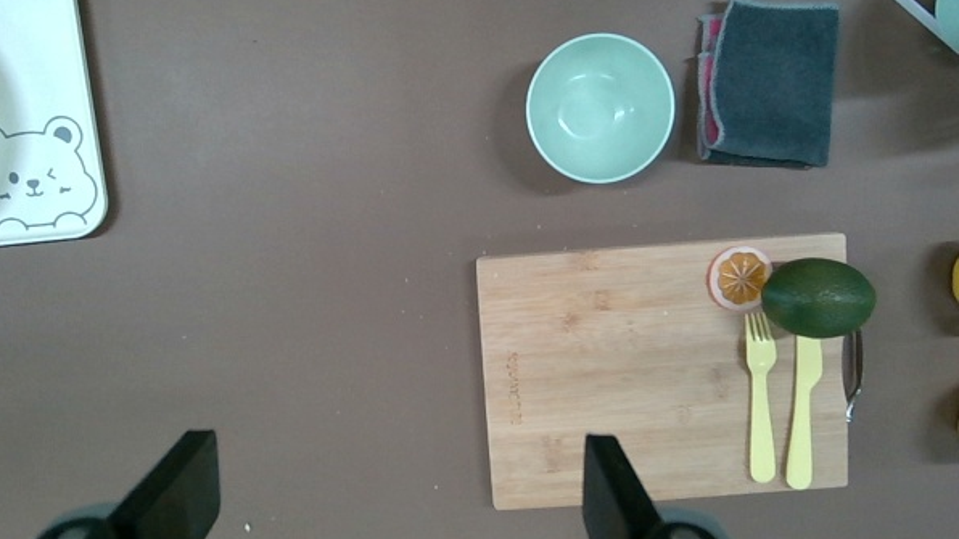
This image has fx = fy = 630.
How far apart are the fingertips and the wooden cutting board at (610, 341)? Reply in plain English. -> The wooden cutting board at (610, 341) sits 42.8 cm from the gripper's fingertips.
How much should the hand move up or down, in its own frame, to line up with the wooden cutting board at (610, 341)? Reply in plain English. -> The up/down offset of the wooden cutting board at (610, 341) from the tool axis, in the end effector's frame, is 9.3 cm down.
